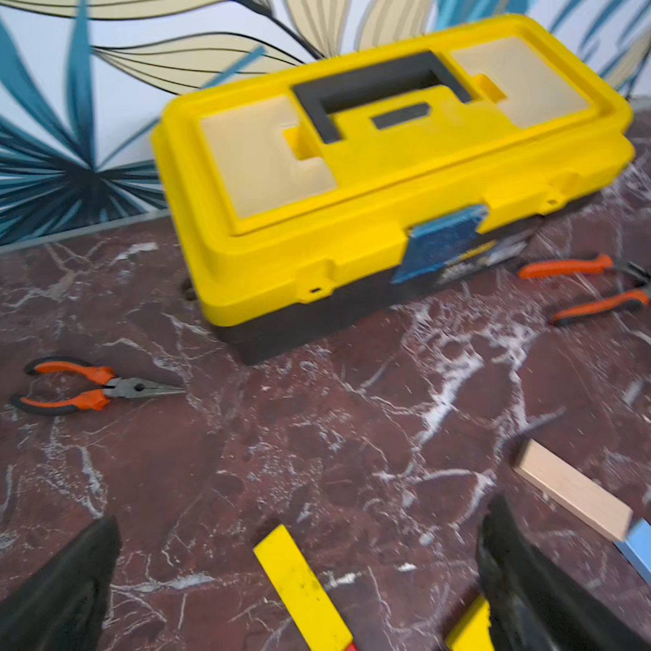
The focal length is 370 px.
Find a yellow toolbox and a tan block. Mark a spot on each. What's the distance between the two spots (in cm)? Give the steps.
Yellow toolbox: pixel (363, 174), depth ≈ 24.2 cm
Tan block: pixel (543, 468), depth ≈ 32.4 cm
Gap across the image ≈ 27.7 cm
Depth gap = 32.4 − 24.2 = 8.2 cm
Total distance = √(gap across the image² + depth gap²) = √(27.7² + 8.2²) = 28.9 cm
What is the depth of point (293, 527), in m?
0.314
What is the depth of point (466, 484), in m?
0.331
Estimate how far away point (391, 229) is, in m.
0.248
